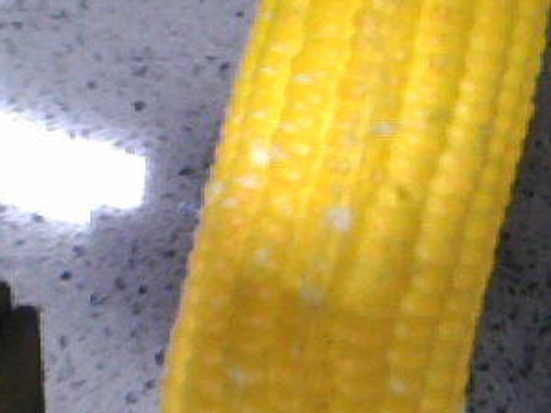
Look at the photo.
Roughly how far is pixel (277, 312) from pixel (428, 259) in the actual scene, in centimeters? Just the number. 2.5
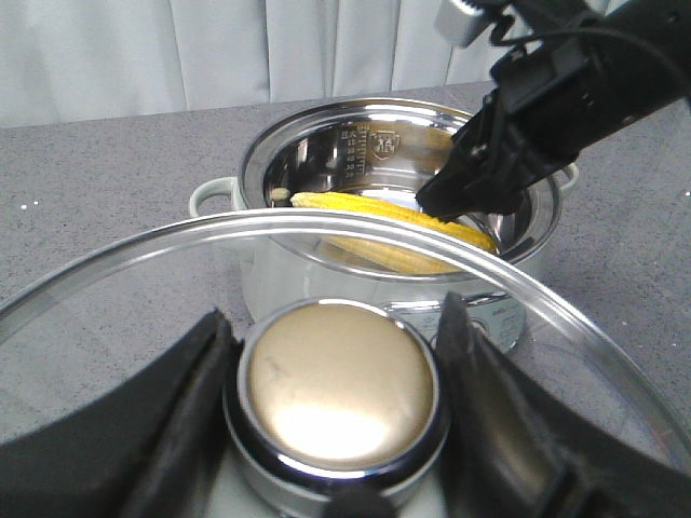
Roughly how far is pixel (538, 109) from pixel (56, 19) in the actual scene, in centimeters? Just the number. 57.2
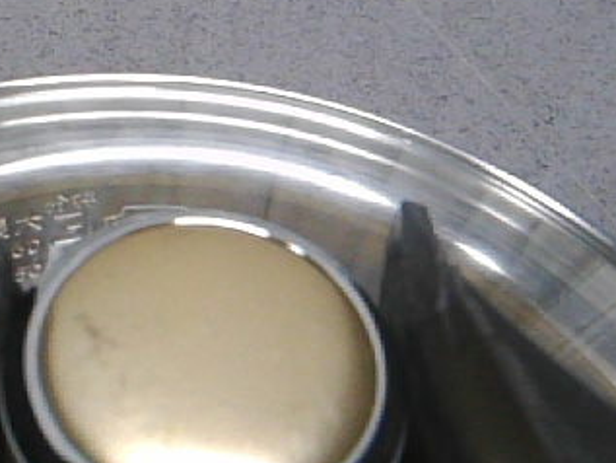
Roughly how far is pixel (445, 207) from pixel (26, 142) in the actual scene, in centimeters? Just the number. 9.6
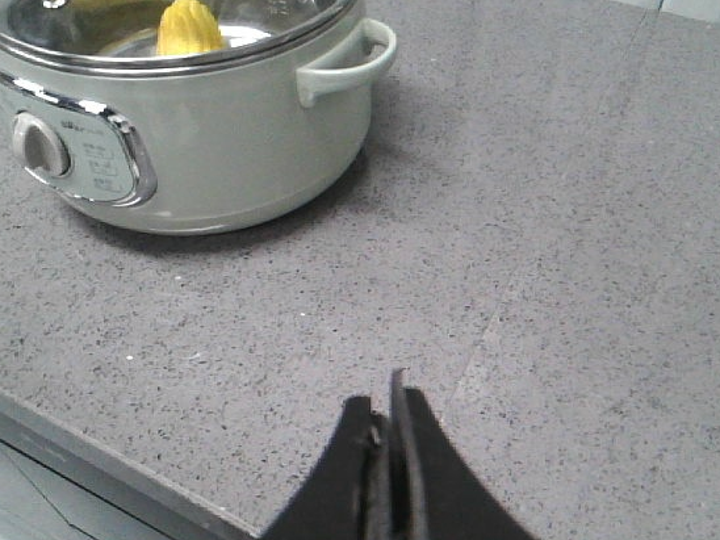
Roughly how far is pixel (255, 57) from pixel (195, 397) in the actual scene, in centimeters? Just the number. 18.8
